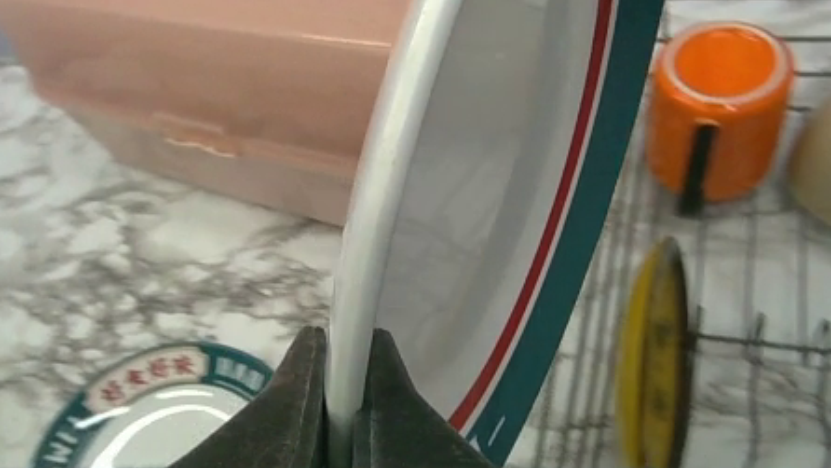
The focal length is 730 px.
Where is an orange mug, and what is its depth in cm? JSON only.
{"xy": [725, 73], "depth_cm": 45.3}
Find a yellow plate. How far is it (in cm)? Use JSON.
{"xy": [656, 334], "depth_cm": 35.6}
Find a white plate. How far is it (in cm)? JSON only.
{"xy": [515, 79], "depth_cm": 18.1}
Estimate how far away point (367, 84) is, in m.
0.418
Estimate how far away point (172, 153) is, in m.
0.614
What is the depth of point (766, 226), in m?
0.503
